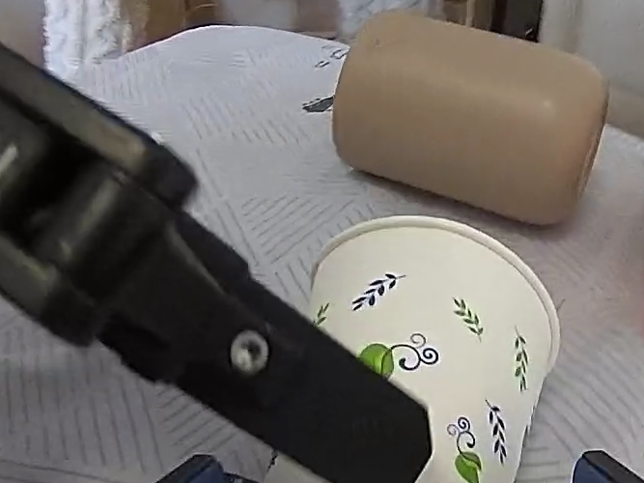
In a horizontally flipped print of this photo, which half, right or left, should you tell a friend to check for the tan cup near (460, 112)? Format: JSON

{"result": "left"}

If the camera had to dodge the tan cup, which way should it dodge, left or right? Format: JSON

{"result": "left"}

